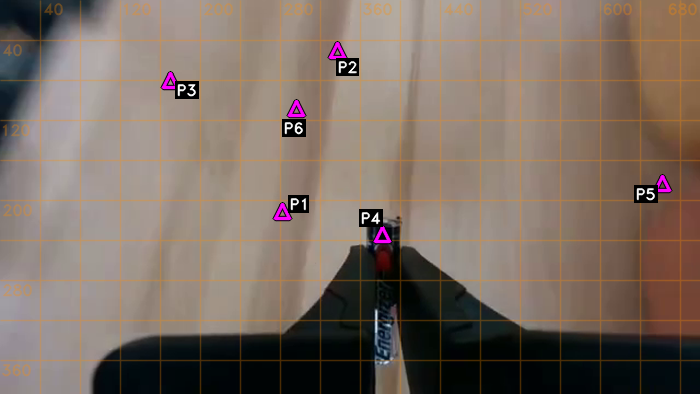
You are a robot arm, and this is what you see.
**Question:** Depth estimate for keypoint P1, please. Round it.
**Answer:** Around 17 cm.

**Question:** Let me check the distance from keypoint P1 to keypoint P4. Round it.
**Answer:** Around 8 cm.

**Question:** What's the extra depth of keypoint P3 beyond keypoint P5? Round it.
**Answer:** Around 3 cm.

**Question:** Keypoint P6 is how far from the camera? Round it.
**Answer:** Around 18 cm.

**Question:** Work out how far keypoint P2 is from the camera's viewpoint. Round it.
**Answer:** Around 19 cm.

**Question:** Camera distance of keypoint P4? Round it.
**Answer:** Around 10 cm.

